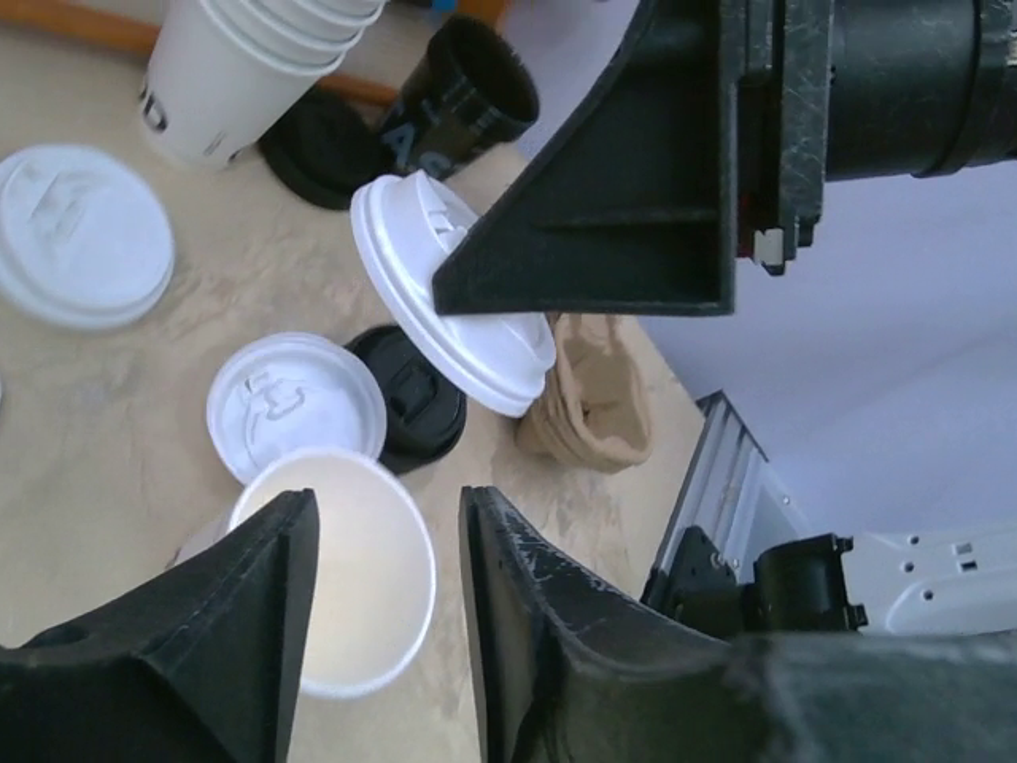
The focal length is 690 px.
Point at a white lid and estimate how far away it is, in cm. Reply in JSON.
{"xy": [67, 221], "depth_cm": 31.2}
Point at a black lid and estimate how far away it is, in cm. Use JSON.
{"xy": [320, 147], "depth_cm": 44.5}
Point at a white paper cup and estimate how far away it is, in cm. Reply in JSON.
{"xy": [221, 88], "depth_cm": 33.8}
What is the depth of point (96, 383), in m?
0.323
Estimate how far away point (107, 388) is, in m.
0.326
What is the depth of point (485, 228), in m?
0.185
